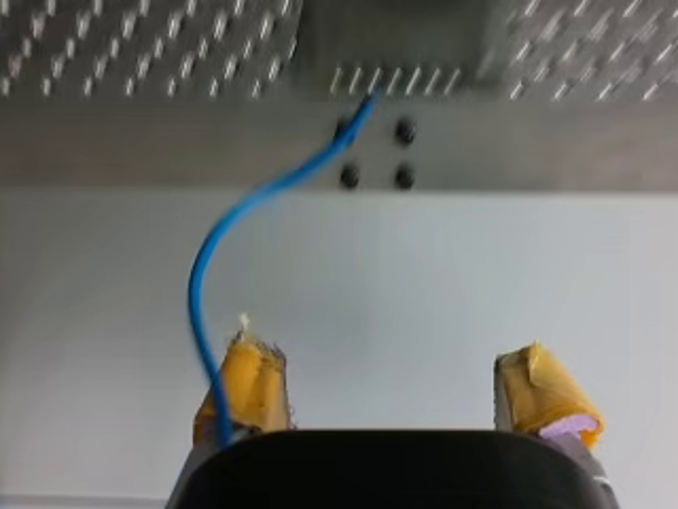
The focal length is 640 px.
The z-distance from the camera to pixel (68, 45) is 0.30 m.
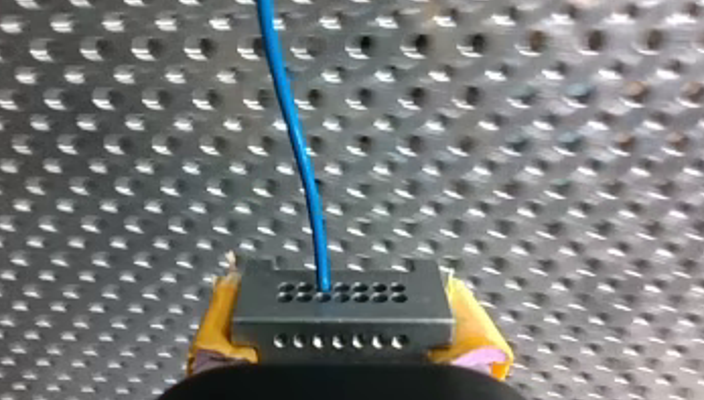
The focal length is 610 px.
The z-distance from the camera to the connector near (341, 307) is 0.11 m.
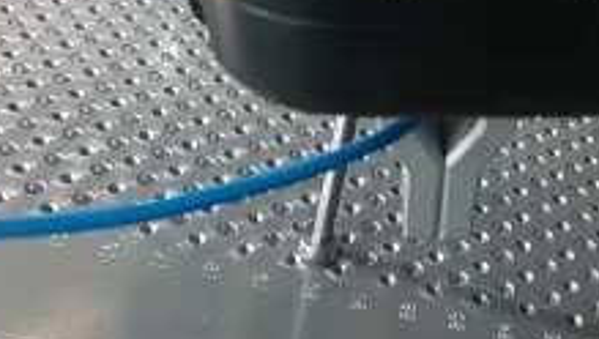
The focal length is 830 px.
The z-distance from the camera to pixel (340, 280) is 0.34 m.
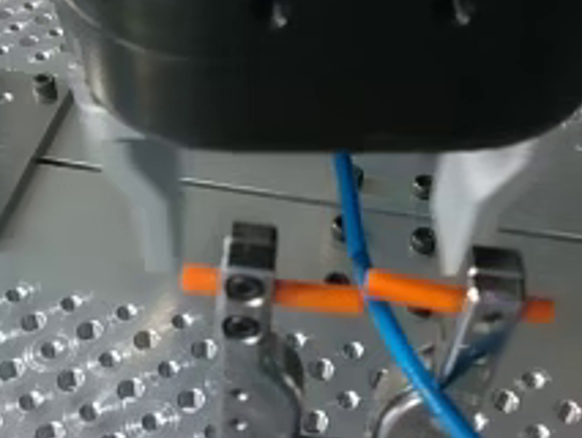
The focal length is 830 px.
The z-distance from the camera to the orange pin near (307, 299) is 0.09 m.
